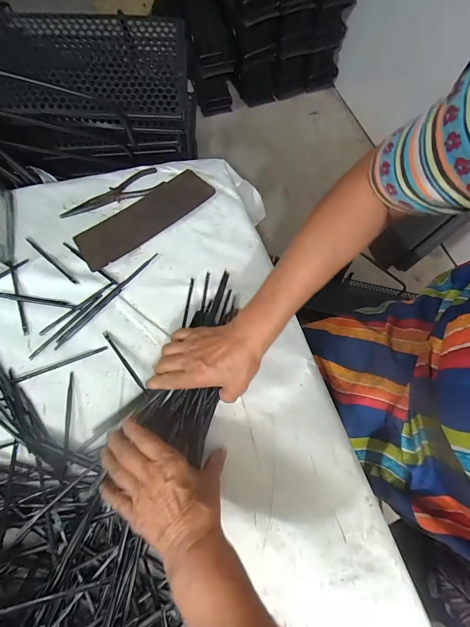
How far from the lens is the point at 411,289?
41.86 inches

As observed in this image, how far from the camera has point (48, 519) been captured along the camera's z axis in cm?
35.3

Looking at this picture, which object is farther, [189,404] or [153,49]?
[153,49]

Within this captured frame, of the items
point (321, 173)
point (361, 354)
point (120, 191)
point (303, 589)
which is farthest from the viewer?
point (321, 173)

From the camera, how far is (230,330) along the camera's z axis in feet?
1.22

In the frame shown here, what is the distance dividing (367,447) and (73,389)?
449 mm

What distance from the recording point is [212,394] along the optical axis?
0.40 m

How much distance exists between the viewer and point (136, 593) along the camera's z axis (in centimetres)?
32.8

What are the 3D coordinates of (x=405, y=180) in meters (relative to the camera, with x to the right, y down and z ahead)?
(0.152, -0.119, 0.270)

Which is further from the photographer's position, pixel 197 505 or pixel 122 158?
pixel 122 158

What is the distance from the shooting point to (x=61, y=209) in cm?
54.8

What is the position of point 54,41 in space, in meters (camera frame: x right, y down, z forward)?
(-0.270, -0.407, 0.453)

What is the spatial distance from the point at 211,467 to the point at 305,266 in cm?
25.9

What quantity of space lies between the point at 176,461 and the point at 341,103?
6.230 ft

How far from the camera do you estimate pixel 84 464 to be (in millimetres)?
386

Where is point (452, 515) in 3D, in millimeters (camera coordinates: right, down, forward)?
(271, 253, 379)

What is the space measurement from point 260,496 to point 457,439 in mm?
231

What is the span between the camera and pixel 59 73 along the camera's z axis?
459mm

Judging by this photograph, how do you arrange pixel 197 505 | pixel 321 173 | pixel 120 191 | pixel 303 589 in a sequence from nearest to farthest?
pixel 197 505 → pixel 303 589 → pixel 120 191 → pixel 321 173

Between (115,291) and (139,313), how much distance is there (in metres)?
0.06

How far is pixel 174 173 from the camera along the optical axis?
594 millimetres

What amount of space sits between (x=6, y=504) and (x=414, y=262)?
1234 millimetres

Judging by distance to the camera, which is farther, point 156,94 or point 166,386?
point 156,94
